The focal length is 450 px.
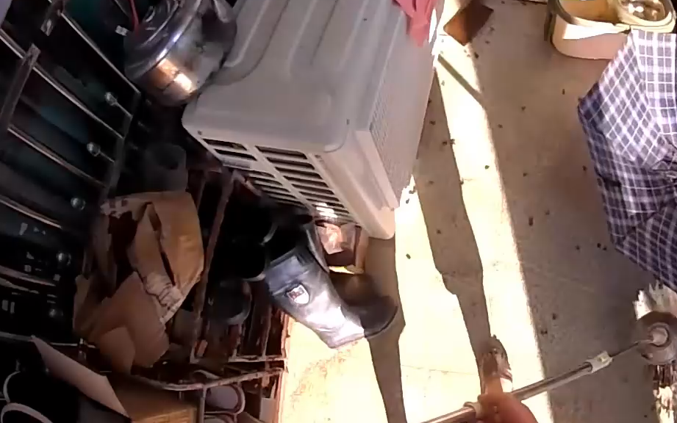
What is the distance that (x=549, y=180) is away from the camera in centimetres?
122.9

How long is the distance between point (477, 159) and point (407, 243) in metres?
0.330

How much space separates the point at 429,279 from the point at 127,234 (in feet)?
2.647

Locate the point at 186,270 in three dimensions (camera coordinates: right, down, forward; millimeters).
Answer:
(-286, 108, 800)

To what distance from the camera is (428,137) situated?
4.415ft

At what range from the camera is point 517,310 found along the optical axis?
3.746 feet

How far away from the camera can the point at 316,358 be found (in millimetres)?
1223

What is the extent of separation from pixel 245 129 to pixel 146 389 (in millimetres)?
493

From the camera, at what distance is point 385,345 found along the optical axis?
1.190 m

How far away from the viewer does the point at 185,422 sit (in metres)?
0.754

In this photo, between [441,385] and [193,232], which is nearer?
[193,232]

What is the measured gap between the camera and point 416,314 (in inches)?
47.32

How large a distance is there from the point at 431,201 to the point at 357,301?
1.187 ft

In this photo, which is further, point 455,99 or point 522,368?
point 455,99

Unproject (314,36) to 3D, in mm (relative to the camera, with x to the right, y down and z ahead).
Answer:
(-57, -311, 778)

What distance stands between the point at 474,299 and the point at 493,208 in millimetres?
276

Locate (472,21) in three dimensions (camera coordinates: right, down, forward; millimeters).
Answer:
(444, -673, 1439)

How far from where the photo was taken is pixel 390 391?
3.808ft

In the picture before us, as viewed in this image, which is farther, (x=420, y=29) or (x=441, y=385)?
(x=441, y=385)

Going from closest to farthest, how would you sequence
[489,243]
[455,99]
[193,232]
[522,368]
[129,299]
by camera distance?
[129,299] < [193,232] < [522,368] < [489,243] < [455,99]

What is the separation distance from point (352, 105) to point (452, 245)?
25.58 inches

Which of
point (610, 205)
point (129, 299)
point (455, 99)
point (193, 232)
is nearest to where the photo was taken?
point (129, 299)

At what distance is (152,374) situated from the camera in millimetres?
834
